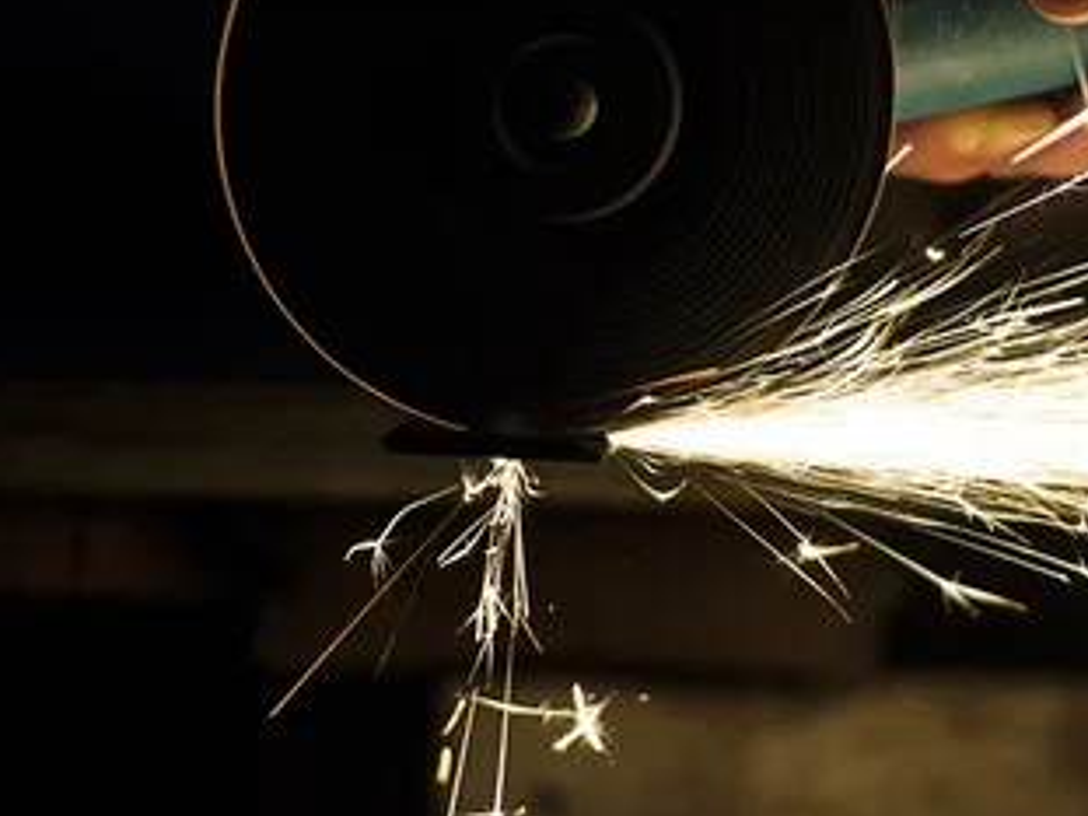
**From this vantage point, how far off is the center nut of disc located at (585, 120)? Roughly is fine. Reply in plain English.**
The camera is 12 inches from the center nut of disc located at (585, 120).

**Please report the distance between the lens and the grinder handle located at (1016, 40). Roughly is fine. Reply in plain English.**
The camera is 14 inches from the grinder handle located at (1016, 40).

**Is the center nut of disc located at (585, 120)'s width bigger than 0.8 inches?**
yes

